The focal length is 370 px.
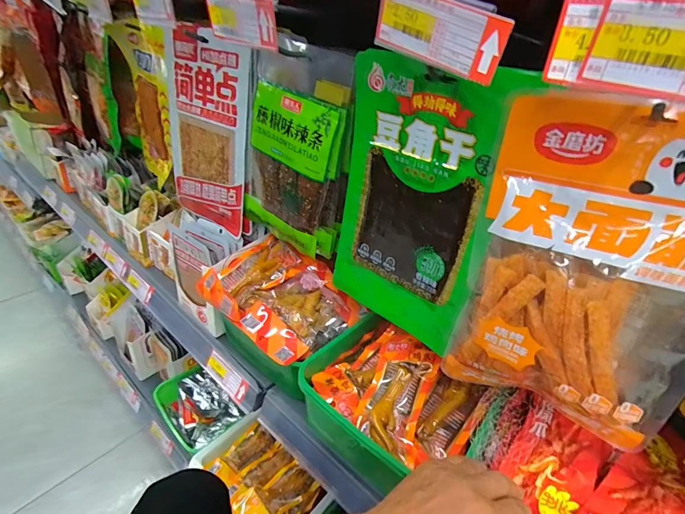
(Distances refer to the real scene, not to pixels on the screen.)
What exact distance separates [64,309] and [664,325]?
146.0 centimetres

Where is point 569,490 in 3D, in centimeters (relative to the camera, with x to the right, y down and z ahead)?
(20.9, 21.6, 33.8)

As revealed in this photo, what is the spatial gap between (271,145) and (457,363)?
0.33 meters

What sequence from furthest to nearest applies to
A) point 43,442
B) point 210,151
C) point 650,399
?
point 43,442 > point 210,151 > point 650,399

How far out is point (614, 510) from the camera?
0.32m

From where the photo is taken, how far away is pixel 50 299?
46.46 inches

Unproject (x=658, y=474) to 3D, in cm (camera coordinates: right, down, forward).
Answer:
(30.6, 21.0, 35.6)

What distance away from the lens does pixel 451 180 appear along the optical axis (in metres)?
0.33

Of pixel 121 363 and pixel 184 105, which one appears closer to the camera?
pixel 184 105

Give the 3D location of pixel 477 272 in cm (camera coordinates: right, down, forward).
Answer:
(11.6, 1.3, 31.5)

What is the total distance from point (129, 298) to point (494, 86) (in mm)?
1061

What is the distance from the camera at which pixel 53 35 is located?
0.78m

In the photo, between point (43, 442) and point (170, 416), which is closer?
point (170, 416)

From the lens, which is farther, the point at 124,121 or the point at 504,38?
the point at 124,121

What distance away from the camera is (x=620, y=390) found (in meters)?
0.29

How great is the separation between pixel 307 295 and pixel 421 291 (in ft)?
0.63

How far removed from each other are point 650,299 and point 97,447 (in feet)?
3.74

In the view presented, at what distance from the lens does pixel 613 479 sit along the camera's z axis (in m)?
0.34

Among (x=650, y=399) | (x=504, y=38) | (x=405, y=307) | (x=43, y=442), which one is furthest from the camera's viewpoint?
(x=43, y=442)

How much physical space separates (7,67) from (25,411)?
3.295 feet

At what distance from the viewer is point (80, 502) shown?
2.728 feet

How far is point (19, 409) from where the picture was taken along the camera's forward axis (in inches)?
39.69

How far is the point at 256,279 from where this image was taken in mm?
523
